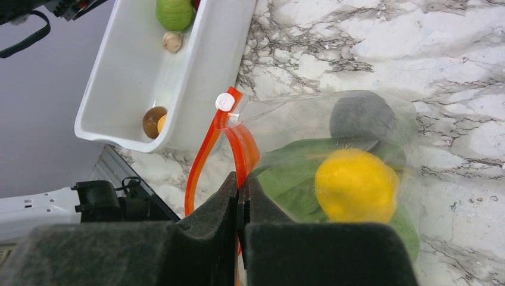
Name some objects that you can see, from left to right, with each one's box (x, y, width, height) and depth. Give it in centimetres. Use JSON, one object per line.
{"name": "white plastic bin", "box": [74, 0, 181, 153], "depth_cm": 60.4}
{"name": "brown kiwi", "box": [142, 107, 25, 32], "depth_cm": 57.8}
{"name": "garlic bulb", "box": [163, 32, 20, 21], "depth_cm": 61.4}
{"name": "green leaf", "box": [258, 139, 80, 60], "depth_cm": 27.5}
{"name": "green leaf", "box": [271, 176, 49, 45], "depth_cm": 26.3}
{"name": "green leaf", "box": [300, 207, 31, 16], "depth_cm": 25.8}
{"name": "yellow fruit", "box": [315, 148, 84, 75], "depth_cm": 24.1}
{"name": "green leaf", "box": [372, 142, 34, 29], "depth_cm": 30.6}

